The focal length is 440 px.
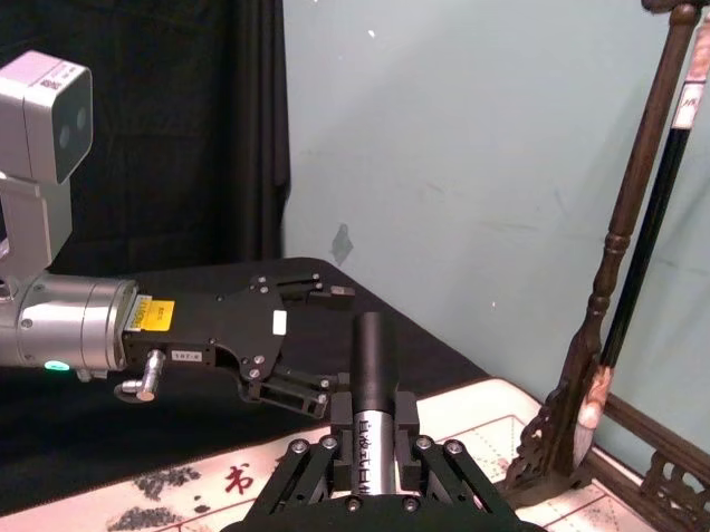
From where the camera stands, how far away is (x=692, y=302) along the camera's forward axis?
32.5 cm

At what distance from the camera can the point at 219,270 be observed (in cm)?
72.3

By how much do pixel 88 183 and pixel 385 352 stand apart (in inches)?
30.80

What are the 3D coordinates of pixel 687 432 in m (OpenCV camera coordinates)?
(0.255, 0.128, 0.336)

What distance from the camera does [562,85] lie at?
0.40 metres

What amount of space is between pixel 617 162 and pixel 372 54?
0.39 meters

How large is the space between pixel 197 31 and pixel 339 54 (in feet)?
0.98

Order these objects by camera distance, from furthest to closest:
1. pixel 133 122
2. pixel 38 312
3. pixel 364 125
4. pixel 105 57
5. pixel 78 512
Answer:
pixel 133 122
pixel 105 57
pixel 364 125
pixel 78 512
pixel 38 312

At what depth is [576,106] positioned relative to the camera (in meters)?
0.39

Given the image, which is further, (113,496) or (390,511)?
(113,496)

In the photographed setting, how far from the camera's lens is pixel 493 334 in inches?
19.39

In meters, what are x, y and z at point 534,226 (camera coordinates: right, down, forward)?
(0.178, -0.039, 0.436)

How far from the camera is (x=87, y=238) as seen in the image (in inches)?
30.94

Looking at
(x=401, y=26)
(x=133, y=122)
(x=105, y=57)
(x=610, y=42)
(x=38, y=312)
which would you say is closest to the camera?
(x=38, y=312)

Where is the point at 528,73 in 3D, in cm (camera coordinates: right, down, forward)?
(16.7, -18.6, 42.2)

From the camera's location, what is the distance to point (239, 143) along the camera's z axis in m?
0.85

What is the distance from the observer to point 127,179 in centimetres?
79.6

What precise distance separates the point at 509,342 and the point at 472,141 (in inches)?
8.91

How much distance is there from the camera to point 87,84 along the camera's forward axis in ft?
0.62

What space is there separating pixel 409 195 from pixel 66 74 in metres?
0.46

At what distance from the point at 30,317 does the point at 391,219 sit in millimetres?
465

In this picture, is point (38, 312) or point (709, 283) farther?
point (709, 283)
